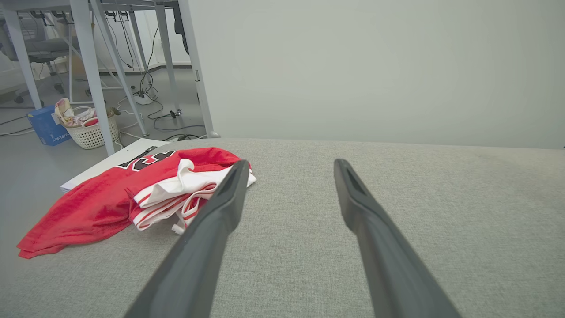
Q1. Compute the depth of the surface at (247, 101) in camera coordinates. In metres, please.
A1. Approx. 0.679 metres

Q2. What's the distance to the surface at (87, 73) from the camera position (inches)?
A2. Approx. 32.4 inches

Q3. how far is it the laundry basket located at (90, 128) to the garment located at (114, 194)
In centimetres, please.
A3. Approx. 116.5 centimetres

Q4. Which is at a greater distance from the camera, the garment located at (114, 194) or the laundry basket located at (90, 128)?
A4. The laundry basket

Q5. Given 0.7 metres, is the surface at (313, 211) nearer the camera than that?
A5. Yes

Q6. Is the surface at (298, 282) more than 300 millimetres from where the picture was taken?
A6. No

